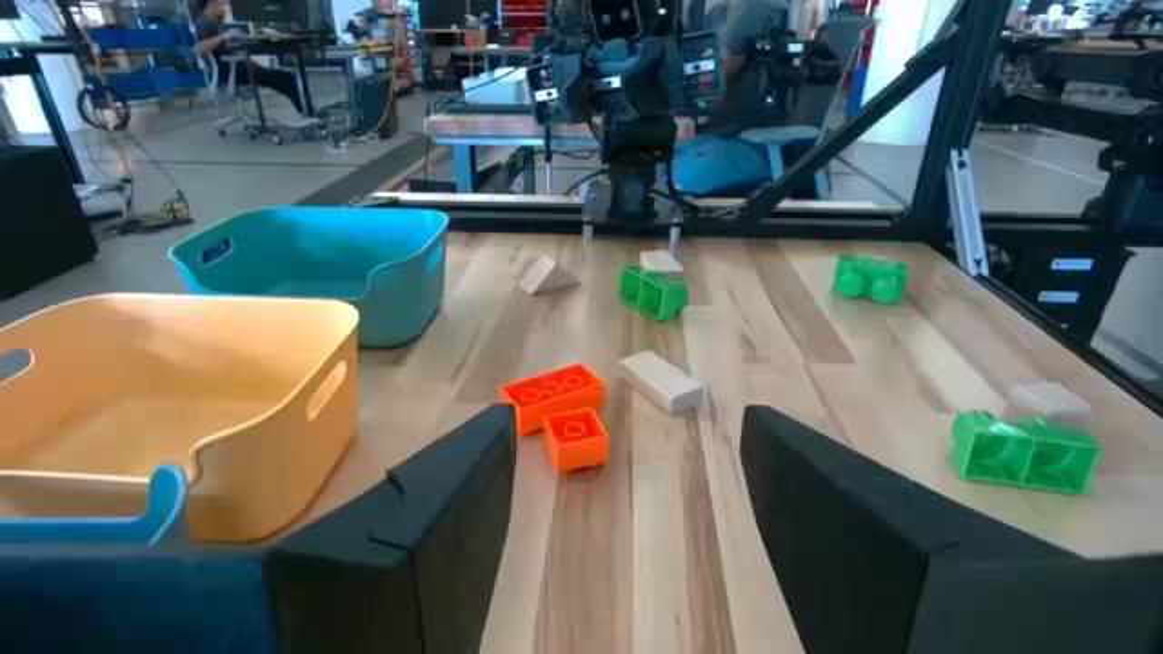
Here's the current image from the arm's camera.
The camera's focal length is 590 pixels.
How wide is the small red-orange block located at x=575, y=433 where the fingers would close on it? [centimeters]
approximately 3.8 centimeters
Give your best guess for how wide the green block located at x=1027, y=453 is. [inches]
approximately 1.5 inches
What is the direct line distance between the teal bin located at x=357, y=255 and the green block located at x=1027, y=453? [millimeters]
approximately 561 millimeters
